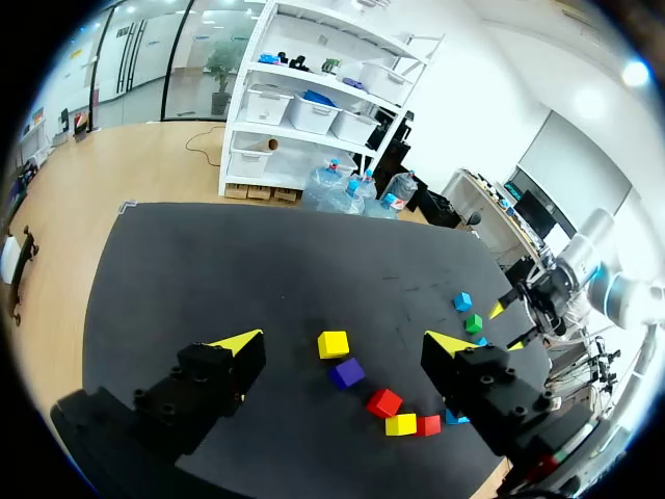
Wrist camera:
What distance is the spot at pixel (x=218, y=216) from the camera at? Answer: 34.9 cm
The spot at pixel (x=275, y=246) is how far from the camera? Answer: 36.3 cm
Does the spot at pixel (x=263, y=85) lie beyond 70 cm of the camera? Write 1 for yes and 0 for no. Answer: 1
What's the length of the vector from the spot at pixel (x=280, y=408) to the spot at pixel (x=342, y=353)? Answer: 10.6 cm
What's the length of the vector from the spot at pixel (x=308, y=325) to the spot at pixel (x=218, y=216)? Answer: 25.1 cm
